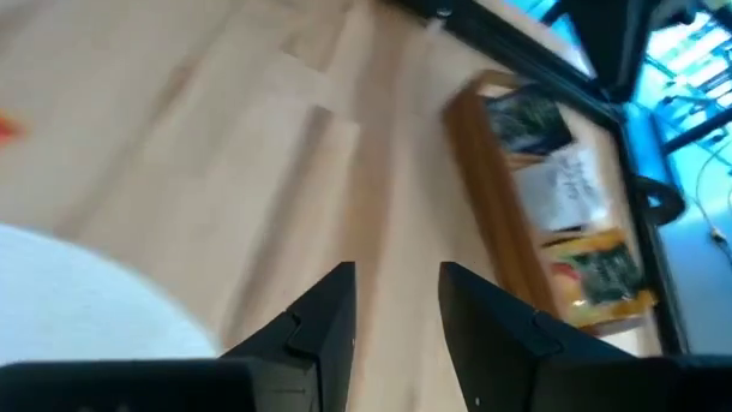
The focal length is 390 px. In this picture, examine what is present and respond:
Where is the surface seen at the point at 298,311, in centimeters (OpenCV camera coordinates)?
(-1.3, 2.0, 7.4)

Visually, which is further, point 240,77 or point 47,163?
point 240,77

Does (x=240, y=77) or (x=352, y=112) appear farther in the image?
(x=352, y=112)

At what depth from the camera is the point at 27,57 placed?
0.788 feet

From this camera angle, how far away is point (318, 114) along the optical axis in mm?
326

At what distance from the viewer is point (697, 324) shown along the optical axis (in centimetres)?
204.5

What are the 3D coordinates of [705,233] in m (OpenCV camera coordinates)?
(2.251, 0.183, 2.548)

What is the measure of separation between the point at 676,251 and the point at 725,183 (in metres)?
1.261

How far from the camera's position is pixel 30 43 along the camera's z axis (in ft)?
0.803

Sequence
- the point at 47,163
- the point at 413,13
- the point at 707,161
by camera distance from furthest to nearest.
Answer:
the point at 707,161, the point at 413,13, the point at 47,163

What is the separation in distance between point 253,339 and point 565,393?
1.84 inches

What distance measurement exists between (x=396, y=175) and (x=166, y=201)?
178mm

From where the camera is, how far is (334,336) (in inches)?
2.70

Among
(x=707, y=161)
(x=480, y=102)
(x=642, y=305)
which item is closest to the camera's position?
(x=642, y=305)

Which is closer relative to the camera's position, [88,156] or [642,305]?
[88,156]

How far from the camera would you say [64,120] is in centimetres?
23.2

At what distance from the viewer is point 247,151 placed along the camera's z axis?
0.279 metres

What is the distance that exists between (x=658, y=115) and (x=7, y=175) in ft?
12.918

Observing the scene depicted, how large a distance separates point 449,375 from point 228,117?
242 millimetres

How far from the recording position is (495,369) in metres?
0.071

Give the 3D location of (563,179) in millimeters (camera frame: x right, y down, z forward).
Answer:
(165, -22, 325)

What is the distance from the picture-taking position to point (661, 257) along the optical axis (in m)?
0.438

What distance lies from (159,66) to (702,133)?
363.7cm
